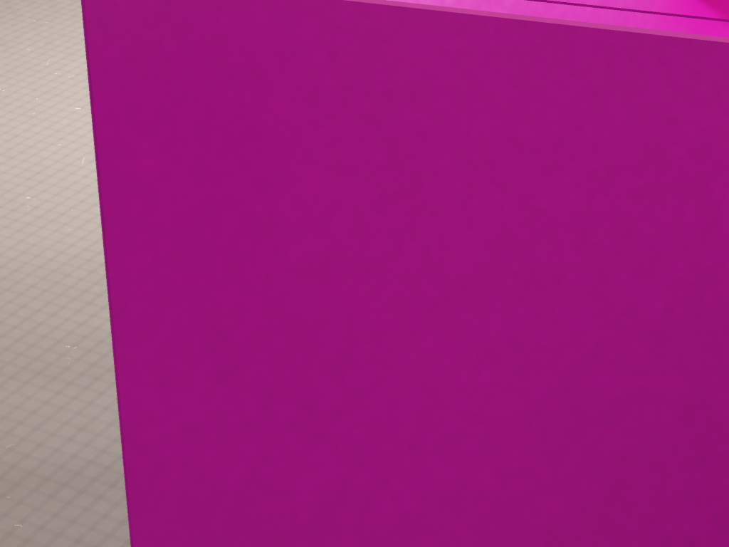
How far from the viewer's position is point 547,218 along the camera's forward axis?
1.462 feet

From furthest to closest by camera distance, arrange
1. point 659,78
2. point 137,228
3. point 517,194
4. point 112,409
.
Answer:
point 112,409, point 137,228, point 517,194, point 659,78

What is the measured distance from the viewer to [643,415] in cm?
46.7

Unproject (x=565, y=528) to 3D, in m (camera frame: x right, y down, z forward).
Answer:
(0.065, 0.082, 0.497)

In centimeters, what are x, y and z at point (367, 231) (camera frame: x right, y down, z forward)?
(0.1, -1.3, 46.7)

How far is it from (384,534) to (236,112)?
15.6cm

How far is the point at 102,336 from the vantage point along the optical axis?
1.211 metres

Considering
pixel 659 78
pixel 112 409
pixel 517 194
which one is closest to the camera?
pixel 659 78

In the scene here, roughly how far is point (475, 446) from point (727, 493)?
79 mm

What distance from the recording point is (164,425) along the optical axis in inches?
20.81

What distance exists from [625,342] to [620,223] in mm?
40

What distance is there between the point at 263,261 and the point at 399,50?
0.087 m

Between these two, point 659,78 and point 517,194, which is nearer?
point 659,78

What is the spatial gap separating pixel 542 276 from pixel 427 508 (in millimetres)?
100

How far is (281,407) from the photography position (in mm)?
509

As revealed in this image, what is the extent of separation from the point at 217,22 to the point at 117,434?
688mm

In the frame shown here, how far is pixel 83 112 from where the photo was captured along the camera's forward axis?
1.595m

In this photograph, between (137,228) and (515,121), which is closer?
(515,121)

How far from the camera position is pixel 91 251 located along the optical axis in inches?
52.44

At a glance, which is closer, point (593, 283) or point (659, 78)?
point (659, 78)

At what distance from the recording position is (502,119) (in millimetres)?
435

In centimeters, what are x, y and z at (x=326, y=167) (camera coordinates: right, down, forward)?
(-1.1, -3.2, 46.0)

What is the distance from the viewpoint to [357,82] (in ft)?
1.456
